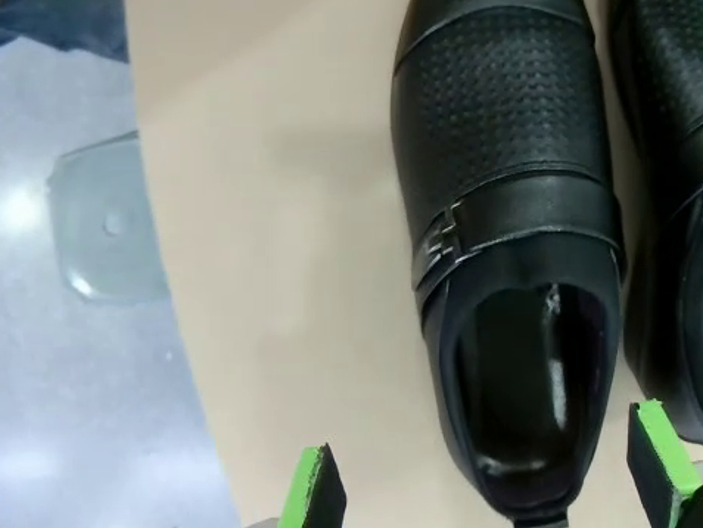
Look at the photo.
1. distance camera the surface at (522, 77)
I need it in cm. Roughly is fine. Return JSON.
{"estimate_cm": 19}
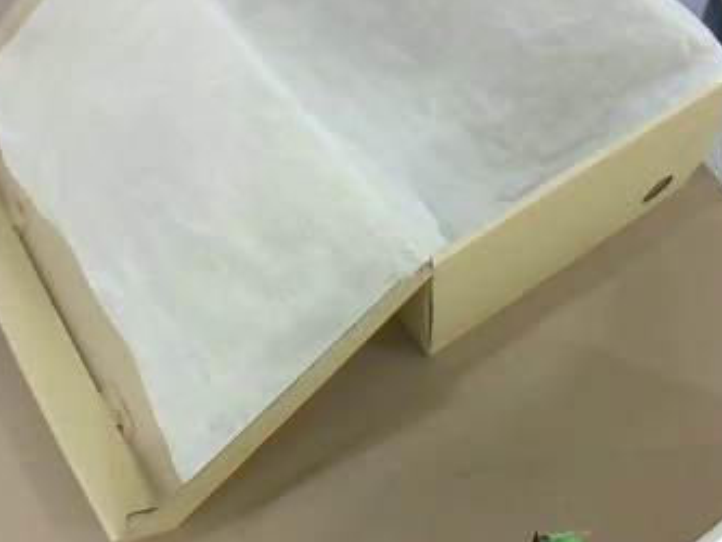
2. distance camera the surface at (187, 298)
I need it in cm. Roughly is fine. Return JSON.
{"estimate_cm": 43}
